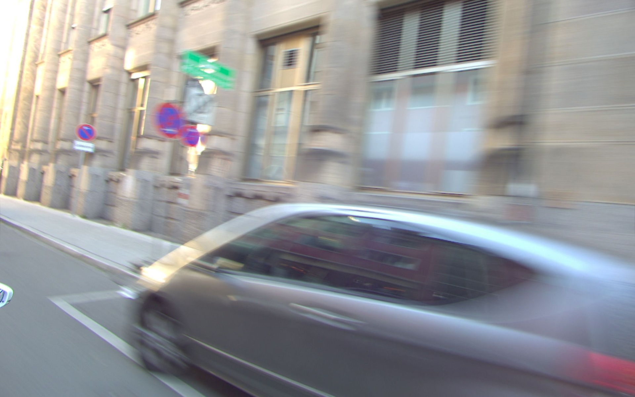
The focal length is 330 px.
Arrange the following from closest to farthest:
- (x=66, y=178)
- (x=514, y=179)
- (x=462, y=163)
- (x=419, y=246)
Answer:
(x=419, y=246)
(x=514, y=179)
(x=462, y=163)
(x=66, y=178)

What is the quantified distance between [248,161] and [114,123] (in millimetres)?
7062

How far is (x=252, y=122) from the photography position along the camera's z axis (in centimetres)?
856

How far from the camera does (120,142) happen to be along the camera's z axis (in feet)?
40.3

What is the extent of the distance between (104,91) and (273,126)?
26.3ft

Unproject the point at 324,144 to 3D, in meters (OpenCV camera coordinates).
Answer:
(0.10, -1.16, 6.25)

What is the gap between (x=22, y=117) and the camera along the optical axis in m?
17.7

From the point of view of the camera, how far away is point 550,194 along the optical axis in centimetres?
410

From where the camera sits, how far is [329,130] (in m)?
6.25

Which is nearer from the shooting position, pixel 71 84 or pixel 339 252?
pixel 339 252

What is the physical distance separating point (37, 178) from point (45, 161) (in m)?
0.93

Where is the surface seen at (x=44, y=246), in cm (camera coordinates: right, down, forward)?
(-604, 82, 718)

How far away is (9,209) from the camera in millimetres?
11790

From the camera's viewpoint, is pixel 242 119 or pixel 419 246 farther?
pixel 242 119

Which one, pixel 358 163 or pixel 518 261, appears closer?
pixel 518 261

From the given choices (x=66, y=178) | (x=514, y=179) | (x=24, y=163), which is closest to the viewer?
(x=514, y=179)

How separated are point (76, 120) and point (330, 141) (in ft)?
43.9

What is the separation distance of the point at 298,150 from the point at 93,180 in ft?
27.8

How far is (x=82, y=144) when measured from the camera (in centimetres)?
1151

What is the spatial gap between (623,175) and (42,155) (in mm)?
20759

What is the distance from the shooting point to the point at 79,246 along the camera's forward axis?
7072 mm

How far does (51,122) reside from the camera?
619 inches

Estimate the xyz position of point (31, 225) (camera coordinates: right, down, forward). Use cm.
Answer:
(-793, 48, 900)
